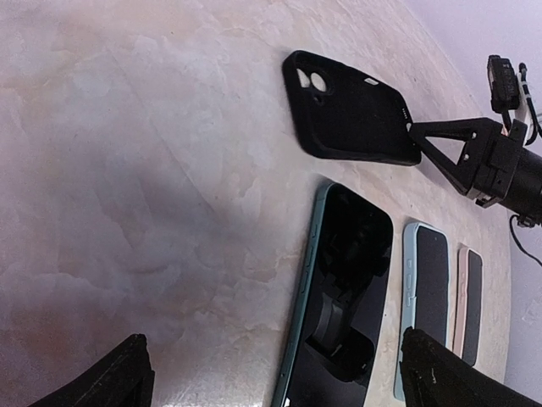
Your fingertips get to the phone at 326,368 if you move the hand 2.9 centimetres right, 6.1 centimetres down and 3.1 centimetres forward.
